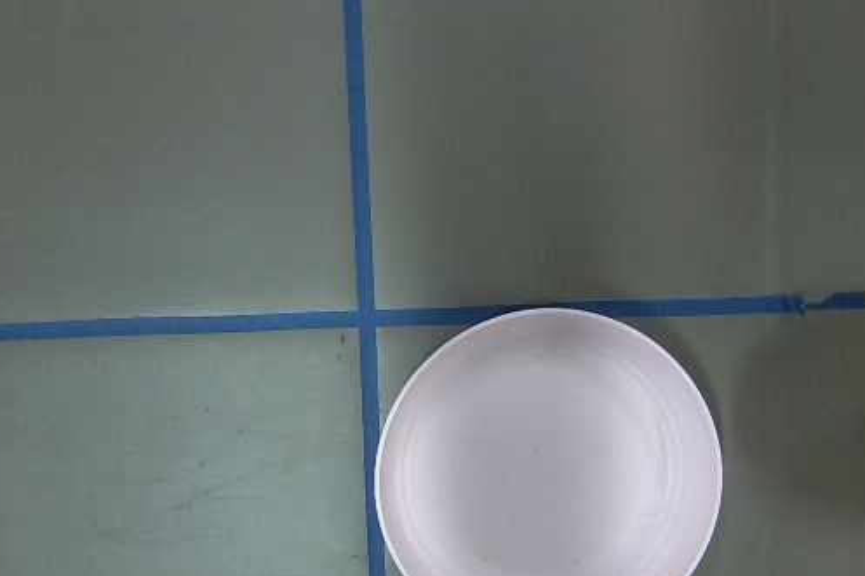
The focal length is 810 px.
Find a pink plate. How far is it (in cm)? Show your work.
Pixel: (547, 458)
Edges: (376, 478), (721, 478)
Span in the image = 721 − 376 = 345 px
Physical span ≈ 19.9 cm
Depth = focal length × physical span ÷ span in the image = 810 × 19.9 ÷ 345 = 46.7 cm
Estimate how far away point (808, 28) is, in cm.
46.4
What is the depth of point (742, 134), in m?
0.470
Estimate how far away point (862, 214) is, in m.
0.477
